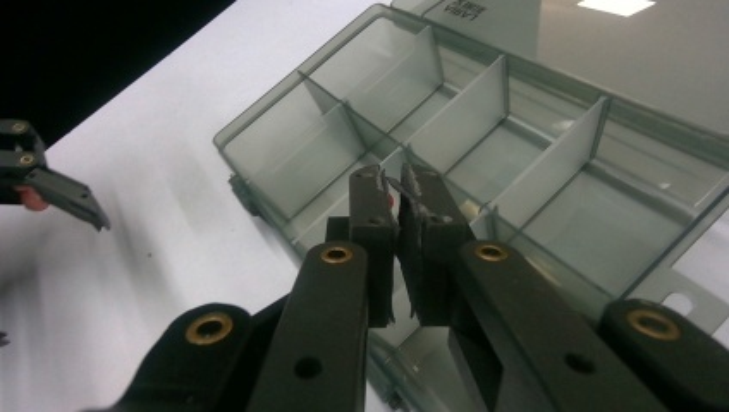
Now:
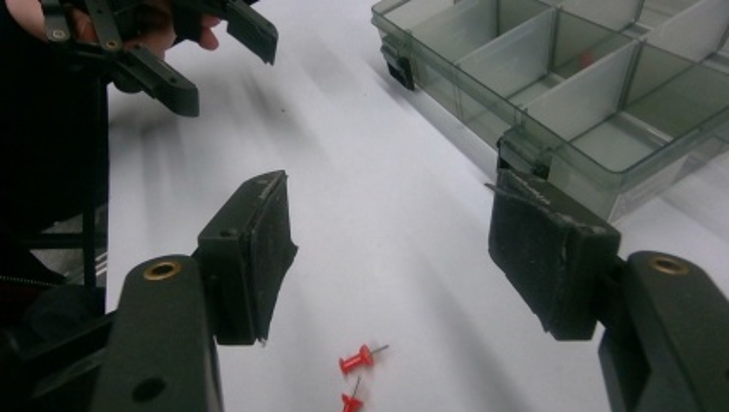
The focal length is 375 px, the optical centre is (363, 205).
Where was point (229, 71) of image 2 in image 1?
[96, 195]
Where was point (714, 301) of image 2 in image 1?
on the gripper
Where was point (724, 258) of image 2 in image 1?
out of view
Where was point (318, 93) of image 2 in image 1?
[185, 228]
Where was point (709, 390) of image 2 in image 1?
on the gripper
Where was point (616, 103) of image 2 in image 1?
hidden
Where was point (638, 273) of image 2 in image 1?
on the gripper
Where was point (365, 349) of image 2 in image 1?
out of view
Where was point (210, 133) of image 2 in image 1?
[73, 291]
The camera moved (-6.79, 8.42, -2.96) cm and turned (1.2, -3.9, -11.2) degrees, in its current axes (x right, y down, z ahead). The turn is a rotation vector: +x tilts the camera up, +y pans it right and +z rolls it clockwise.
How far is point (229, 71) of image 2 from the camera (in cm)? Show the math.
Same point in image 1: (96, 195)
Lens distortion: small
Corrected for the turn = (96, 195) rotated by (-1.2, 3.9, 11.2) degrees = (139, 156)
Parallax in x = 139 - 229 = -90 px
Pixels from centre = 139 - 363 = -224 px
Depth = (focal length * move right - pixels from centre * move ahead) / parallax = (375 * (-6.79) - (-224) * (-2.96)) / (-90) = (-2546.25 - 663.04) / (-90) = -3209.29 / (-90) = 35.7 cm
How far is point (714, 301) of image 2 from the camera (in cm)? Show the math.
Same point in image 1: it moves with the camera, so can't triangulate
Depth: about 5.8 cm
